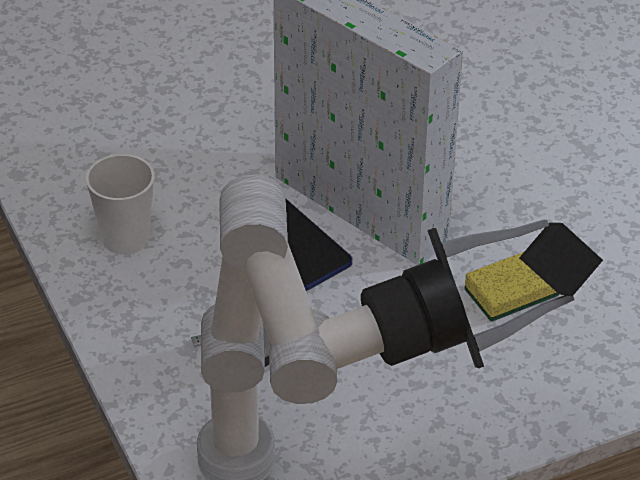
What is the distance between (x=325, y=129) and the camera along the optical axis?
213.3cm

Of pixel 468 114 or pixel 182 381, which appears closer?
pixel 182 381

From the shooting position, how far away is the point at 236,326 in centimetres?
177.6

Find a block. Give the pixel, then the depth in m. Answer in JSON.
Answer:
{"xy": [561, 259], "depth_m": 1.745}

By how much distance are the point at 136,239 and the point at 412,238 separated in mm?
307

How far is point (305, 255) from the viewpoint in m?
2.149

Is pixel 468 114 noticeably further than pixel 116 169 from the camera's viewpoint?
Yes

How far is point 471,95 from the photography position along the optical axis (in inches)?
93.07

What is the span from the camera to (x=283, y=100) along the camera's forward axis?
2159mm

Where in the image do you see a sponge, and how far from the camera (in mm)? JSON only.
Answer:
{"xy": [506, 287], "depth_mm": 2091}

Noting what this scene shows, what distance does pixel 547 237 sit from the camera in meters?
1.751

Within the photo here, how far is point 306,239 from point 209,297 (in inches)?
5.33

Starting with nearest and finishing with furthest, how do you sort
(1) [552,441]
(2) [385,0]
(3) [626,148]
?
(1) [552,441]
(3) [626,148]
(2) [385,0]

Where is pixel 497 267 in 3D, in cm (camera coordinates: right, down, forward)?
(19.5, 3.0, 211.3)

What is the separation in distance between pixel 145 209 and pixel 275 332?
45.2 centimetres

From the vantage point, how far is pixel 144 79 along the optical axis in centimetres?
238.1

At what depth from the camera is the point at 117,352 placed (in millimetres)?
2052

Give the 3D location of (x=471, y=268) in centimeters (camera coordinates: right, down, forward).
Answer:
(16.9, 3.2, 214.8)

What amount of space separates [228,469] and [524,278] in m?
0.416
